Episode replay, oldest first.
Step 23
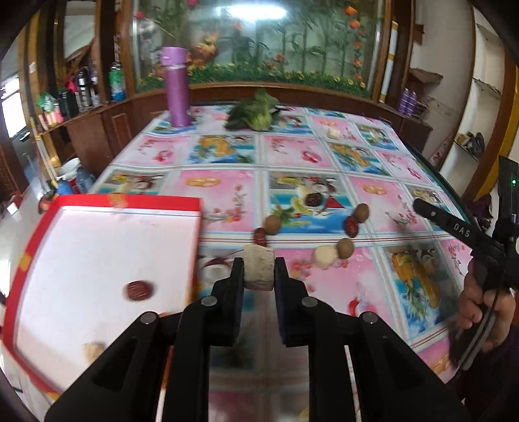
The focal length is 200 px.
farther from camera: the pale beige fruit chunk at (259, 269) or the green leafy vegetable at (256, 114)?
the green leafy vegetable

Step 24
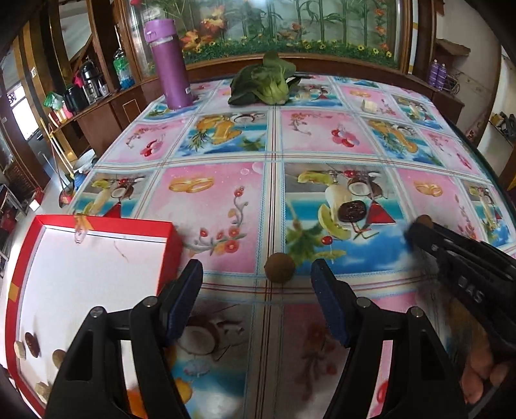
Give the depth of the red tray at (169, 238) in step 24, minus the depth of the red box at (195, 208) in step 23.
-3.9 inches

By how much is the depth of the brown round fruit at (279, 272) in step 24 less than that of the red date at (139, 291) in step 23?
0.8 inches

